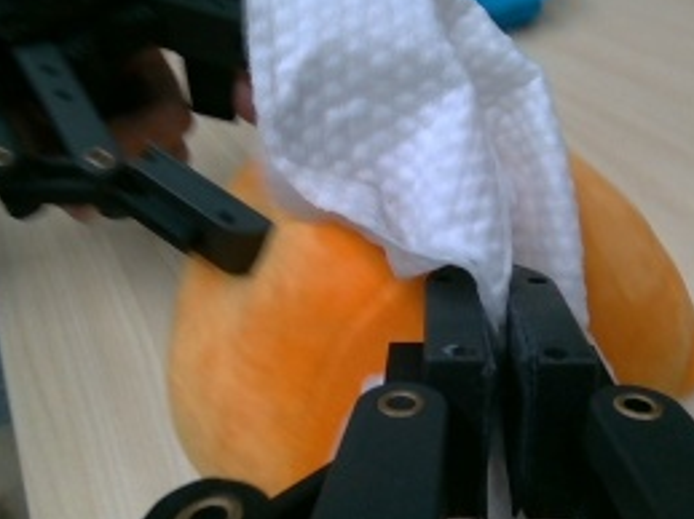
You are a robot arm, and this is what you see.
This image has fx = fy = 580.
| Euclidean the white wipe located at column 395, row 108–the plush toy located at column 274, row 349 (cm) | 4.7 |
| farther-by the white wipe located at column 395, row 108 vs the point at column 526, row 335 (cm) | 2.3 |
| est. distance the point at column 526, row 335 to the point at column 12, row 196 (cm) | 13.4 |
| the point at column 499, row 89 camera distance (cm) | 12.0 |
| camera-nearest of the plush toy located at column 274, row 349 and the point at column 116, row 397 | plush toy located at column 274, row 349 |
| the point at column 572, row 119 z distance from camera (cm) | 27.2 |
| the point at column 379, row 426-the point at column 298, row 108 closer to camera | point at column 379, row 426 |
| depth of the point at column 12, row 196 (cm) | 15.5 |
